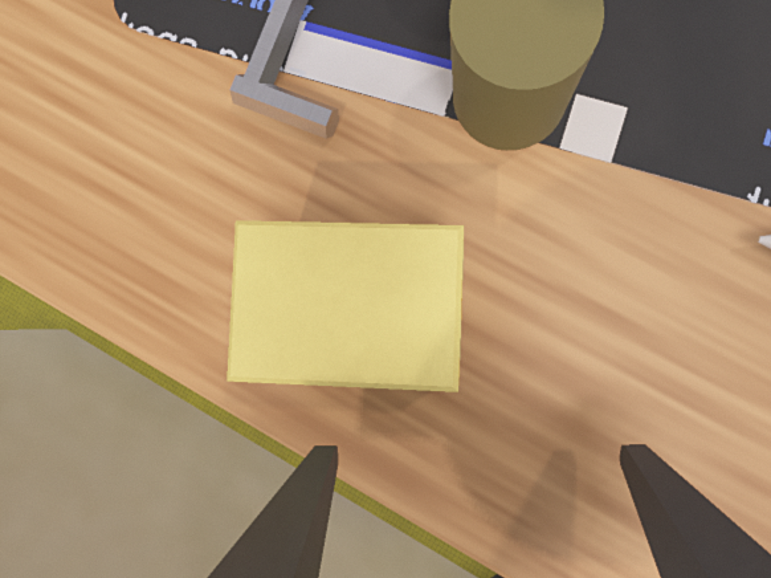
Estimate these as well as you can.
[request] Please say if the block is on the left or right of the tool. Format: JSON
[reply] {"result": "left"}
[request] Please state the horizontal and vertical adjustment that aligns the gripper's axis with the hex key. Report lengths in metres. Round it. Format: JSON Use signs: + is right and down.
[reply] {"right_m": -0.06, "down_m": -0.08}
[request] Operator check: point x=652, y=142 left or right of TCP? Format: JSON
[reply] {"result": "right"}
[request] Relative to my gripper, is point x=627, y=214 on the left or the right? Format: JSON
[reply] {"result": "right"}
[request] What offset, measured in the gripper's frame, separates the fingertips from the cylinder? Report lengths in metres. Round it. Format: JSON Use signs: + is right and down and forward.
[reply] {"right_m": 0.01, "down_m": -0.08, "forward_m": 0.03}
